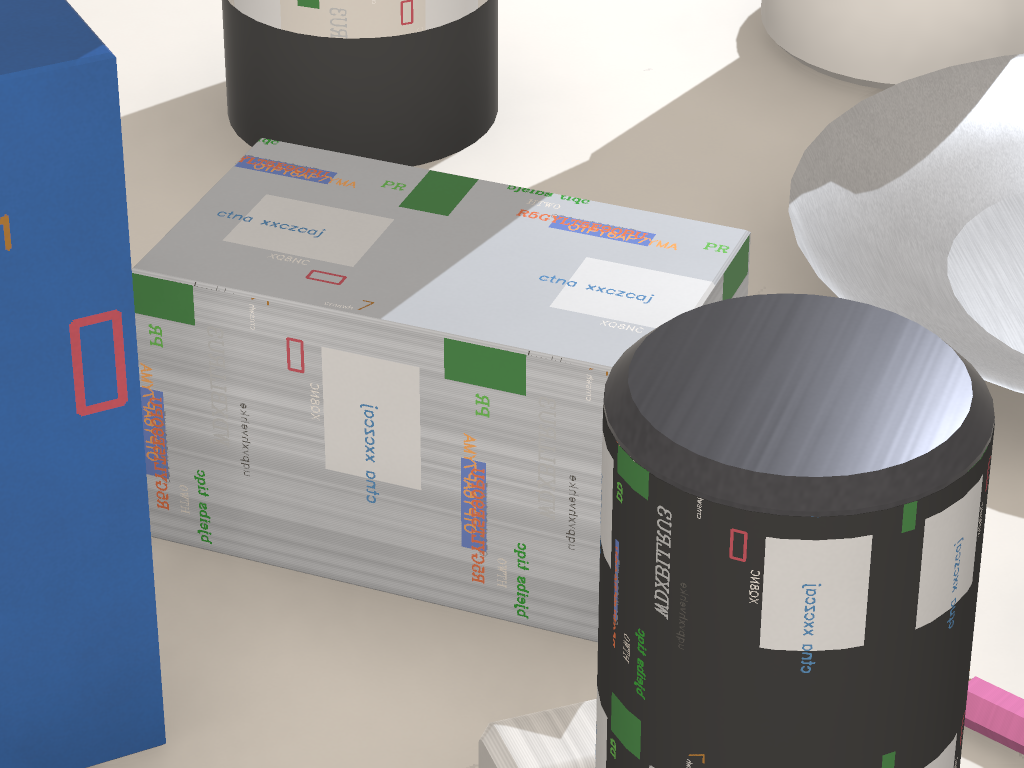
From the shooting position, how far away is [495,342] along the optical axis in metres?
0.63

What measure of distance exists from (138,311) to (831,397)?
197 millimetres

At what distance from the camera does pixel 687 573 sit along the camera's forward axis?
513 mm

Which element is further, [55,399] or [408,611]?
[408,611]

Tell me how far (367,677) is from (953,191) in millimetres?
247

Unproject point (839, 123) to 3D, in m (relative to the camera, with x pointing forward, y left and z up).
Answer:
(0.820, -0.086, 0.069)

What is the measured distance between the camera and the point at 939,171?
2.697 feet

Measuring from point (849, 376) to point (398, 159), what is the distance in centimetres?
33.4

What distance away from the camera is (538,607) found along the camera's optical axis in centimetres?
66.4

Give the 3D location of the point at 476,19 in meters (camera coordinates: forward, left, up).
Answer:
(0.838, 0.010, 0.098)

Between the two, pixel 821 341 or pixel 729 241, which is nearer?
pixel 821 341

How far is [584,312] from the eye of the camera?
644 mm

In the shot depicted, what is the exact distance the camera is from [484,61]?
0.85 metres

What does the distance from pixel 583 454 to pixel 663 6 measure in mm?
320

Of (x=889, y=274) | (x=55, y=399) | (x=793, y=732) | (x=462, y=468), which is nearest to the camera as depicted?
(x=793, y=732)

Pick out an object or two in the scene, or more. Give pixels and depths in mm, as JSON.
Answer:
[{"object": "box", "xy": [403, 374], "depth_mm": 646}]

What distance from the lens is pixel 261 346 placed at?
65.6 centimetres

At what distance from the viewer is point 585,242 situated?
0.67 meters
